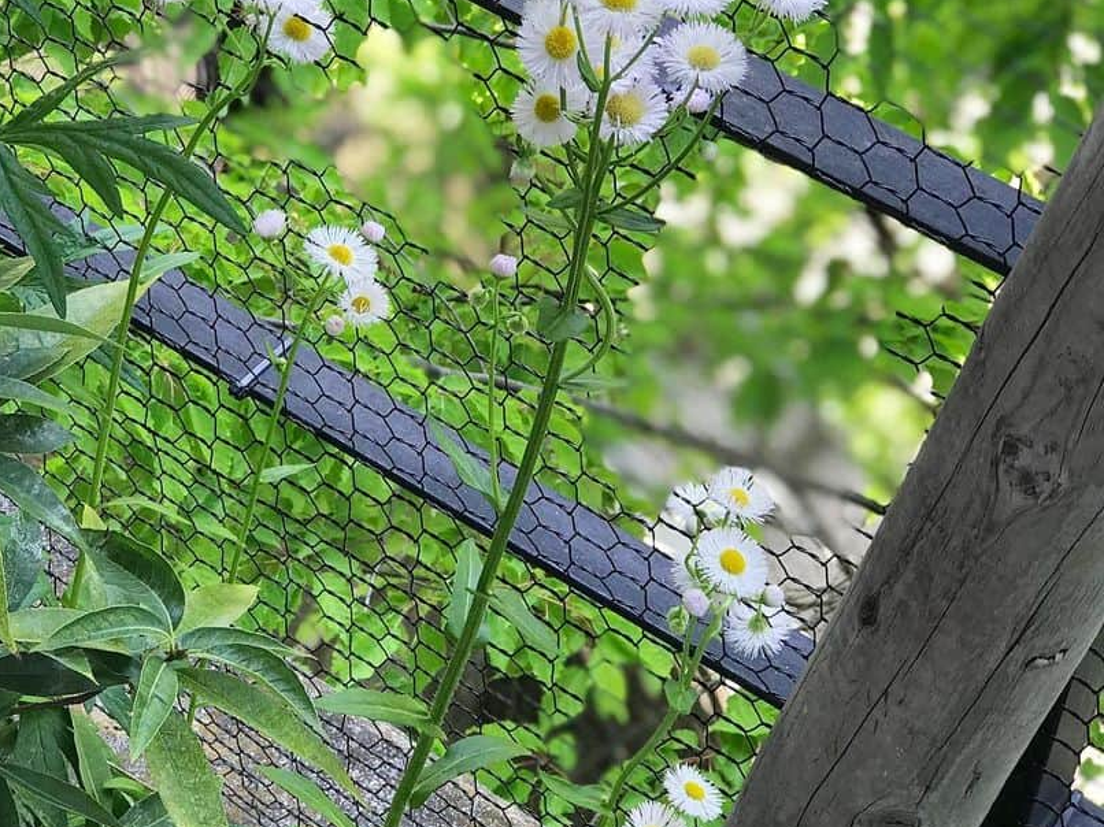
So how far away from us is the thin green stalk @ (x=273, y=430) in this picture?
77.1 cm
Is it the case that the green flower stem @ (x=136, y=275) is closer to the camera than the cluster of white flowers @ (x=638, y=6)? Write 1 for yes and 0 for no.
0
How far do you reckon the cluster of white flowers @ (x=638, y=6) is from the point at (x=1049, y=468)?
14.7 cm
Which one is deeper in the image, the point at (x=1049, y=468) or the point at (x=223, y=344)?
the point at (x=223, y=344)
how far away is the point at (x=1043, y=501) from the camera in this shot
60.4 cm
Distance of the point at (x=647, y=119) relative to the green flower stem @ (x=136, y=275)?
16.5 cm
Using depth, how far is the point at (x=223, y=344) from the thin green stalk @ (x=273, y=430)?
9.0 cm
